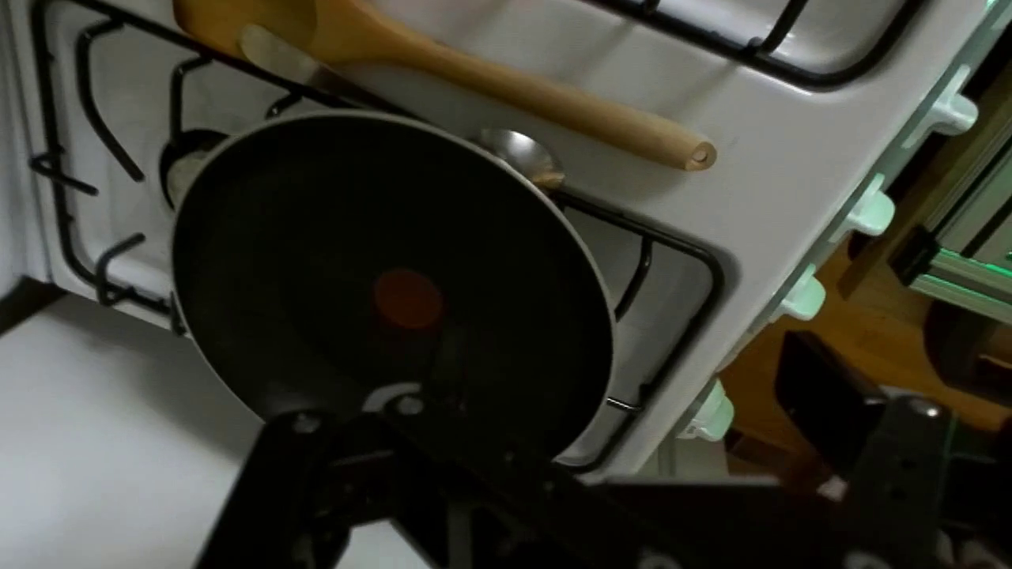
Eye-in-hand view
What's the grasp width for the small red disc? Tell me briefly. About 47 mm.
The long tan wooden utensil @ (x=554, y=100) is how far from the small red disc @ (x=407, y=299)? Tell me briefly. About 155 mm.
